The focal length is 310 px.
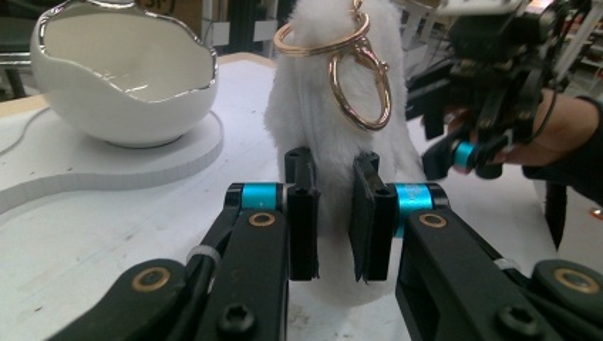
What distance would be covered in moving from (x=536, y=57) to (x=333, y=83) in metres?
0.19

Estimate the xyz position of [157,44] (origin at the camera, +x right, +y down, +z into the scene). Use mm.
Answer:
(-142, -124, 301)

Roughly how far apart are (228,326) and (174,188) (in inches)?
9.07

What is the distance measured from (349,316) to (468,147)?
127mm

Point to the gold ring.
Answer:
(349, 71)

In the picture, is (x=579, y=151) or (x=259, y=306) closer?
(x=259, y=306)

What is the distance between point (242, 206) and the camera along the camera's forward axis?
89 millimetres

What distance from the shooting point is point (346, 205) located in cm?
10.6

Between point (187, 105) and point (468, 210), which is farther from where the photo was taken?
point (468, 210)

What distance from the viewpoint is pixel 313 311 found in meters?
0.19

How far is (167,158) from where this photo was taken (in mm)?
266

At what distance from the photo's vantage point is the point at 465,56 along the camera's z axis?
0.23 metres

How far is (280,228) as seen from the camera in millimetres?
70

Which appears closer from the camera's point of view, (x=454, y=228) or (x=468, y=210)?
(x=454, y=228)

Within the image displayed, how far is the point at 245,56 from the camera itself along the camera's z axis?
624 millimetres

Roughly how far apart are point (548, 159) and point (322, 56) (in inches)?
9.89

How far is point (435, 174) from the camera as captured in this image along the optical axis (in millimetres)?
196

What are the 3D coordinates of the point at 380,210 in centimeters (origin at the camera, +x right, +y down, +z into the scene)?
(2.1, 1.1, 8.4)
